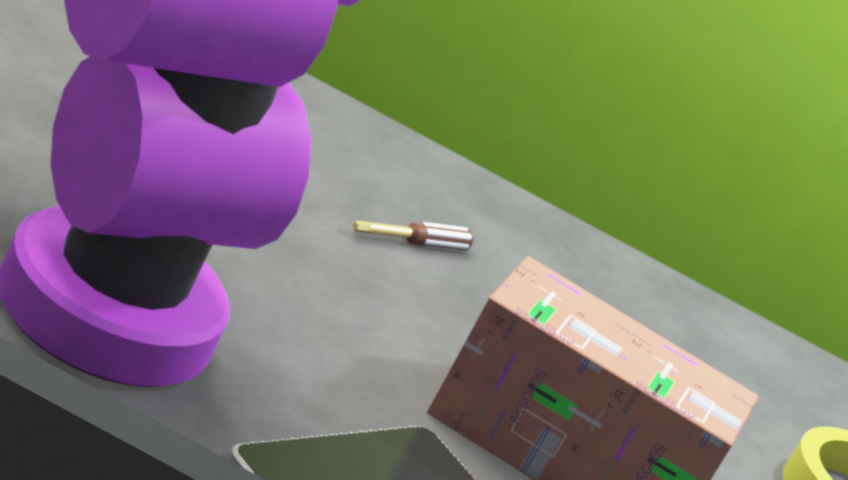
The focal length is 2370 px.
**Question:** From the camera, how far is the screwdriver at (x=422, y=234)? In feet, please. Tell me briefly.
**Answer:** 5.0 ft, roughly.

**Question:** Can you tell if the box at (x=585, y=389) is more than 7 ft away from the camera?
**Answer:** no

**Question:** Could you estimate how far the surface at (x=829, y=93) is from the camera? In feet, please. Answer in a sentence.
**Answer:** The depth is 6.0 ft.

**Question:** Is it the surface at (x=823, y=60) or the surface at (x=147, y=77) that's farther from the camera? Tell me briefly.
**Answer:** Looks like the surface at (x=823, y=60).

**Question:** As seen in the photo, which lies farther from the camera: the surface at (x=212, y=235) or the surface at (x=825, y=450)? Tell me briefly.
**Answer:** The surface at (x=825, y=450), I'd say.

**Question:** How far off is the screwdriver at (x=422, y=234) from the surface at (x=147, y=77)? In feet, please. Tell me briefly.
**Answer:** About 1.2 ft.

**Question:** If I'm looking through this camera, how far away is the surface at (x=372, y=369)? In feet, please. Tell me briefly.
**Answer:** Maybe 4.5 ft.

